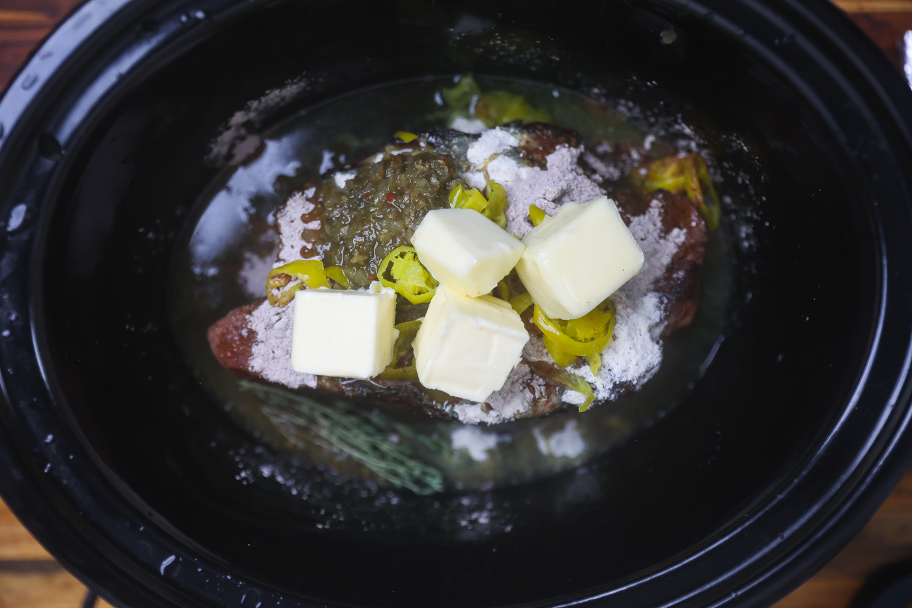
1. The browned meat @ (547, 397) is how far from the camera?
239mm from the camera.
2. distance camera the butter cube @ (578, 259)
Somewhere near 197mm.
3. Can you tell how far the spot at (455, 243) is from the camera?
Estimated at 188mm.
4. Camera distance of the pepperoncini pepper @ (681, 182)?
Looks like 261mm.
